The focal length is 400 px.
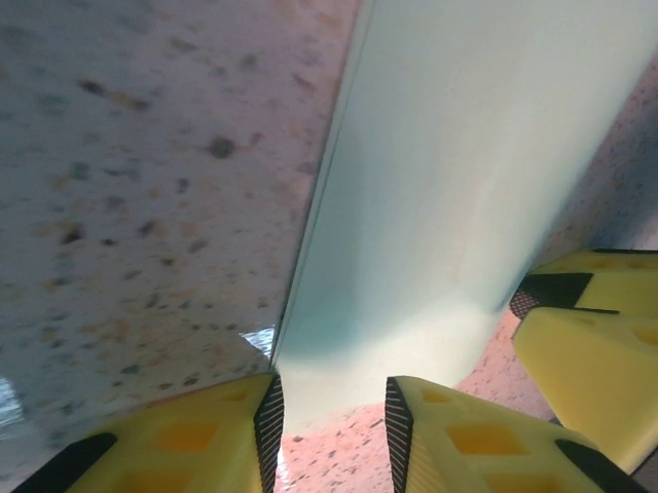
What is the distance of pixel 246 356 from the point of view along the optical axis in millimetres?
83

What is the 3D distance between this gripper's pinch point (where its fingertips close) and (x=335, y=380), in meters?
0.013

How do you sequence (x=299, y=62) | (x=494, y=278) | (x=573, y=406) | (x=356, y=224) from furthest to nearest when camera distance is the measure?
(x=494, y=278) → (x=573, y=406) → (x=356, y=224) → (x=299, y=62)

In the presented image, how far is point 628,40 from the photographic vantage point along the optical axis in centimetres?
9.9

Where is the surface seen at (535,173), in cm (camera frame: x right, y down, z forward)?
(5.5, -2.0, 10.7)

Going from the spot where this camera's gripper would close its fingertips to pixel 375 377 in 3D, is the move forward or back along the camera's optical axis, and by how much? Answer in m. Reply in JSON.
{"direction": "forward", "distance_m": 0.024}

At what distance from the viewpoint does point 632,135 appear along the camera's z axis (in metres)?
0.127

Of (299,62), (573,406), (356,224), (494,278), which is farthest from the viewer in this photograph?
(494,278)

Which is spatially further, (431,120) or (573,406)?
(573,406)

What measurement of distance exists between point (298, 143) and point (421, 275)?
54mm

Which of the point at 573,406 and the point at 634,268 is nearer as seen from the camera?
the point at 573,406

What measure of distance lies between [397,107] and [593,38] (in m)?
0.058

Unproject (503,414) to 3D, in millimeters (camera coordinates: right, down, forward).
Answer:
(30, 29, 69)

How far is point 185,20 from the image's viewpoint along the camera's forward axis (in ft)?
0.155

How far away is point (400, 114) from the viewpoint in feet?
0.236

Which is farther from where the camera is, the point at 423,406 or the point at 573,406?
the point at 573,406

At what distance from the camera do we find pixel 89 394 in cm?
6.7

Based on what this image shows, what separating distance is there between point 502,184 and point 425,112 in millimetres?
38

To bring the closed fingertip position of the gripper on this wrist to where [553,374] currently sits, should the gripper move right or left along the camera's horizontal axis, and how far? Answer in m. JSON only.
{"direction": "right", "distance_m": 0.058}

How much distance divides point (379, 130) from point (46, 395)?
7.0 centimetres

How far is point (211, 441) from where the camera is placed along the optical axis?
0.199ft

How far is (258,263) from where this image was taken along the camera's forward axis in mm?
72

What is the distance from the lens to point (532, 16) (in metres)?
0.077

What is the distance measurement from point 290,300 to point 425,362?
68 mm

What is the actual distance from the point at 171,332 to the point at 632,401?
100 mm

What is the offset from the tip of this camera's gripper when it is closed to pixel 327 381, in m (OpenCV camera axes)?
(-0.002, 0.001, 0.011)

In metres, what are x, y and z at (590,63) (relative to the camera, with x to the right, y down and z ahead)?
(0.063, -0.044, 0.095)
